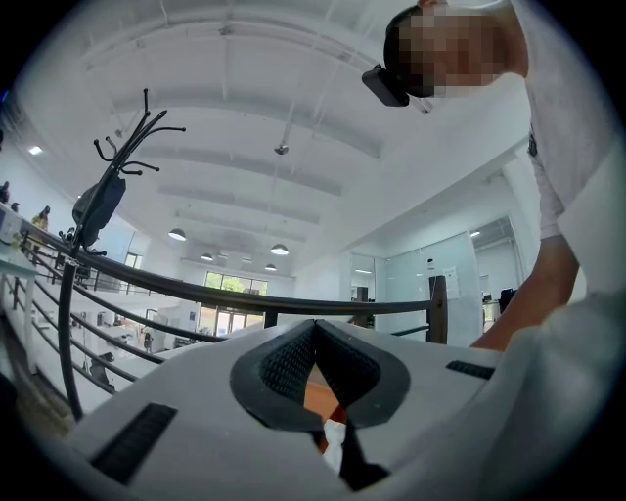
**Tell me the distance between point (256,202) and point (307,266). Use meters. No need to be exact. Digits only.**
3.5

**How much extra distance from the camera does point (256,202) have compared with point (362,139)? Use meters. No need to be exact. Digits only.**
2.4

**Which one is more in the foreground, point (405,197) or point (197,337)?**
point (197,337)

